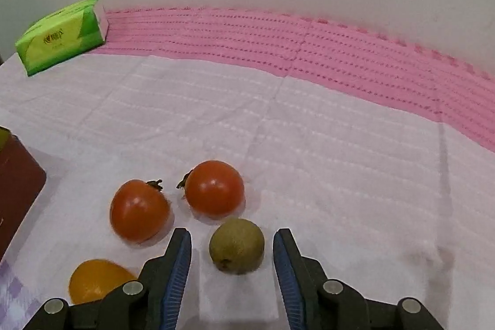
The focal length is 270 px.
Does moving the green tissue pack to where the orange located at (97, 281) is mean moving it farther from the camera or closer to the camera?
closer
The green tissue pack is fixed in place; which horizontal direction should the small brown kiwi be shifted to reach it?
left
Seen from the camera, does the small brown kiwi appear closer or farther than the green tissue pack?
closer
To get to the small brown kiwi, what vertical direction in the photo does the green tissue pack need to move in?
down
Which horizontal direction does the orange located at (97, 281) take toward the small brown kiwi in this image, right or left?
right
